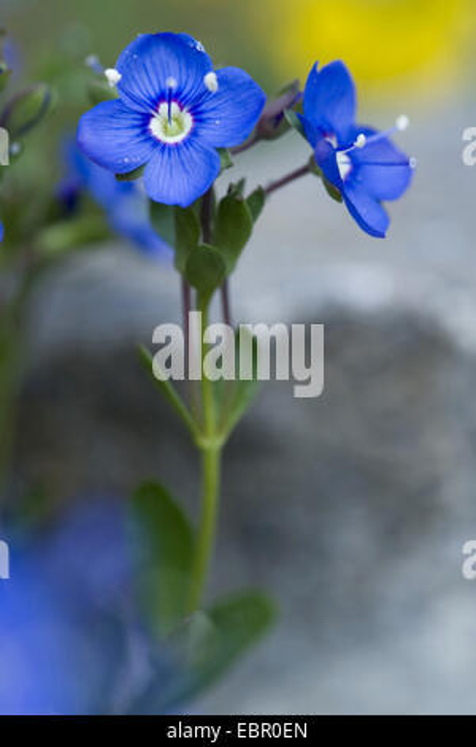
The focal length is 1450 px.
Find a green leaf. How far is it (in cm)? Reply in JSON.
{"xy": [162, 555], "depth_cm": 10.7}
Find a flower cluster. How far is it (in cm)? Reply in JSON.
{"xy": [234, 116], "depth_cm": 8.6}
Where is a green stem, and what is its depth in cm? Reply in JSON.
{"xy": [210, 487], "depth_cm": 9.8}
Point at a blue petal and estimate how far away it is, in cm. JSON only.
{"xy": [159, 69], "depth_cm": 8.6}
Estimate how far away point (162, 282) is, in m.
0.126
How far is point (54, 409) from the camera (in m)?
0.128
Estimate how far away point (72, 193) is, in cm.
11.6
